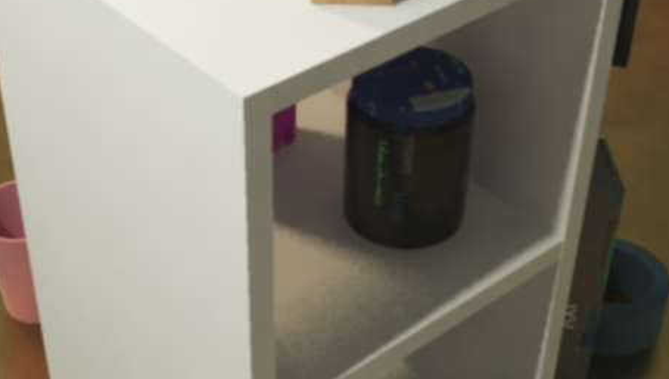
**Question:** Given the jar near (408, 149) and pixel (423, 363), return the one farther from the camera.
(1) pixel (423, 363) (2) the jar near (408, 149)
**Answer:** 1

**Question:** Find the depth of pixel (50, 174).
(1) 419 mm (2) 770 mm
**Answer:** 2

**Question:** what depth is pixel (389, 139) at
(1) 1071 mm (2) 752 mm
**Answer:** 2

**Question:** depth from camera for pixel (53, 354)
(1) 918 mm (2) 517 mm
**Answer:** 1

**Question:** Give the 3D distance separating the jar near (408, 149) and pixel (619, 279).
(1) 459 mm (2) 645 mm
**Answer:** 1

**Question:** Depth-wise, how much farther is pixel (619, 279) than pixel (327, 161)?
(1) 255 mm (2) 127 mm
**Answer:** 1

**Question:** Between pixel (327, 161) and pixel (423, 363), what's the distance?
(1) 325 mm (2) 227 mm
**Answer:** 2

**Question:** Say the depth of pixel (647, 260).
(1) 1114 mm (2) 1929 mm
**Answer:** 1

